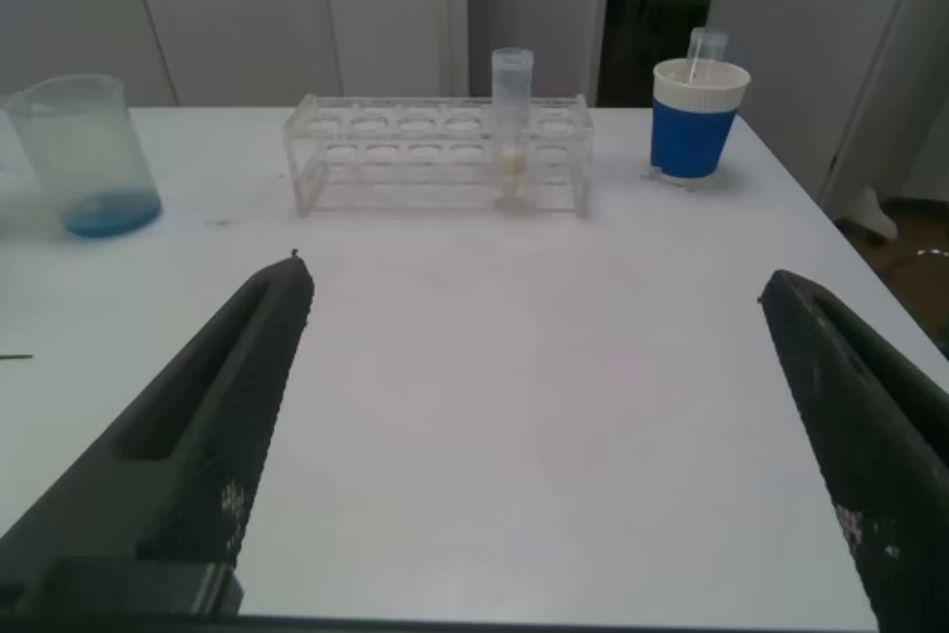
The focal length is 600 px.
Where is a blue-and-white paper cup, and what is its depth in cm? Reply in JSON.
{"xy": [697, 108], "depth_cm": 47.9}
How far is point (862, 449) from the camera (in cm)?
8.7
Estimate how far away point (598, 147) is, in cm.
58.7
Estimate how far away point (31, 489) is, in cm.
28.5
